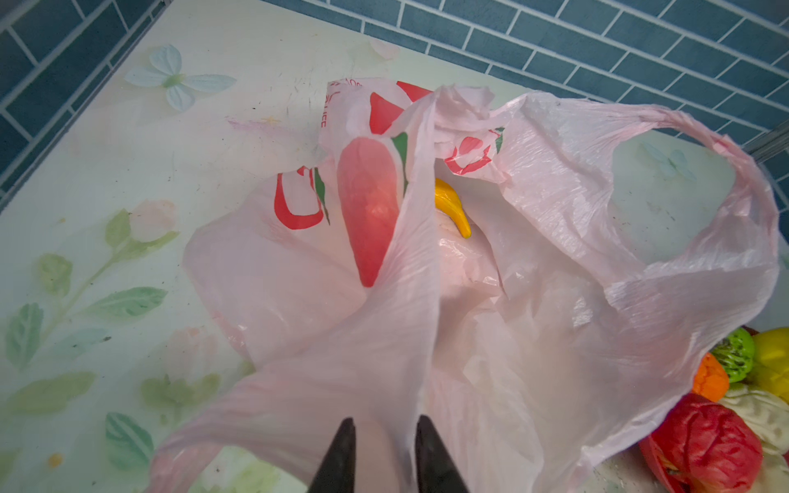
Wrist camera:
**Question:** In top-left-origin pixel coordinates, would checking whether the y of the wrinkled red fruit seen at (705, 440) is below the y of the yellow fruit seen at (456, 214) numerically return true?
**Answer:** no

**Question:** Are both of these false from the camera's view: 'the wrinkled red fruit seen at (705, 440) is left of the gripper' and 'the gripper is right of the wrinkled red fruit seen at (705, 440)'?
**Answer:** yes

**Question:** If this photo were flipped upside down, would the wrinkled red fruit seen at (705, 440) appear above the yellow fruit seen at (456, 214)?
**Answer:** yes

